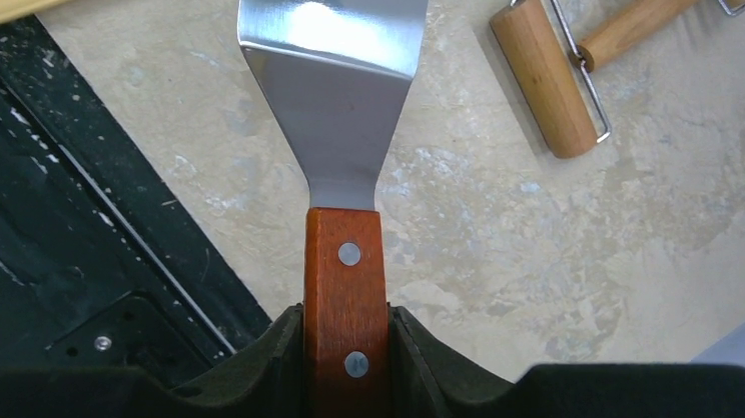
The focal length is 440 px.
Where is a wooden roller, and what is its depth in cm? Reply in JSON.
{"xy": [522, 26], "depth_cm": 25.4}
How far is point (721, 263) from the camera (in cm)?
37.9
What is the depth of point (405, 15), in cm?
17.1
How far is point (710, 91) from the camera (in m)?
0.328
